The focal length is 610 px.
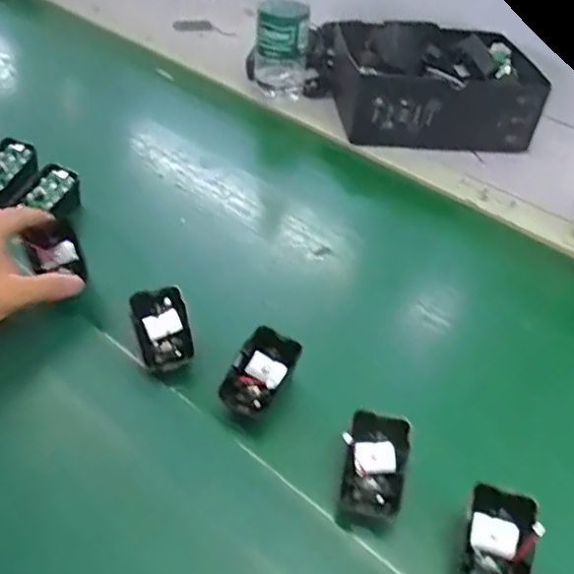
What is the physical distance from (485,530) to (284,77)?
2.081 ft

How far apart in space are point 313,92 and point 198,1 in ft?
1.61

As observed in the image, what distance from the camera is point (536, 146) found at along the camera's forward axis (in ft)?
2.56

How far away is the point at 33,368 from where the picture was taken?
0.47 metres

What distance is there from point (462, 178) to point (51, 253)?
46.0 centimetres

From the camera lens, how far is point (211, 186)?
67.5cm

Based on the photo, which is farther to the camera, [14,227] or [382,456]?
[14,227]

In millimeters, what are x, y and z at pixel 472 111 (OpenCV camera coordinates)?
(227, -215, 743)

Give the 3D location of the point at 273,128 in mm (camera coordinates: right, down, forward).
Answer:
(-19, -215, 825)

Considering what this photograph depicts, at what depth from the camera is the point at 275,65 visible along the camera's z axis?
81.4 centimetres

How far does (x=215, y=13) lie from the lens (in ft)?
3.88

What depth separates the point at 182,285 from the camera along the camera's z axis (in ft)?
2.77

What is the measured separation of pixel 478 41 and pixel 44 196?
0.61 m

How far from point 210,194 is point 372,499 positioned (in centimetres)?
38.4

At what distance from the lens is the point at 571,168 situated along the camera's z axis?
0.77 meters

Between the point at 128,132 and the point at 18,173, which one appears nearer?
the point at 18,173

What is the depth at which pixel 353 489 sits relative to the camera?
0.42m

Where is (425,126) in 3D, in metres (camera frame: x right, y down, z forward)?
(0.170, -0.197, 0.744)

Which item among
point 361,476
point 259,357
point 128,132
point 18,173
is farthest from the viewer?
point 128,132

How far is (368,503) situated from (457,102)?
51.1cm

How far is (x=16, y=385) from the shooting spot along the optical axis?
0.47 meters

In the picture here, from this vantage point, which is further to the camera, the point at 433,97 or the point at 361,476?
the point at 433,97

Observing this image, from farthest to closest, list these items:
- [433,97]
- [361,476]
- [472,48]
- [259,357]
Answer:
[472,48], [433,97], [259,357], [361,476]
